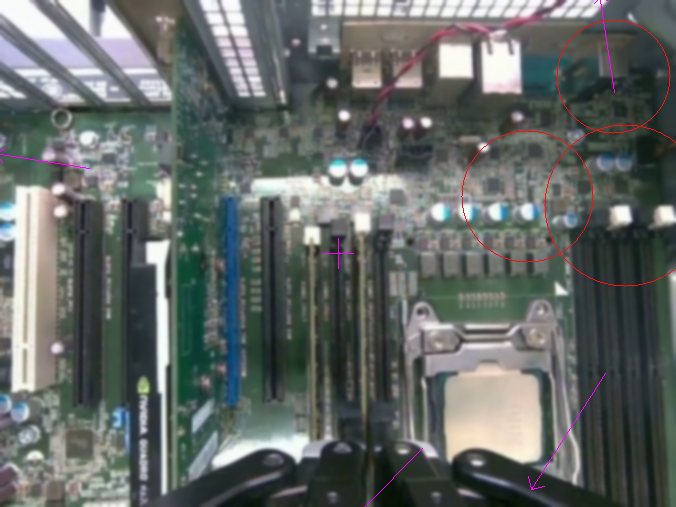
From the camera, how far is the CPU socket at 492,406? 183 mm
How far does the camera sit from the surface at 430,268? 189 mm
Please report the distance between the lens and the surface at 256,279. 190 mm
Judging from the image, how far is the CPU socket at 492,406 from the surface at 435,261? 68 mm
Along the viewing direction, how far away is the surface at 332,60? 180 mm
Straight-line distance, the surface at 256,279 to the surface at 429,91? 114 mm
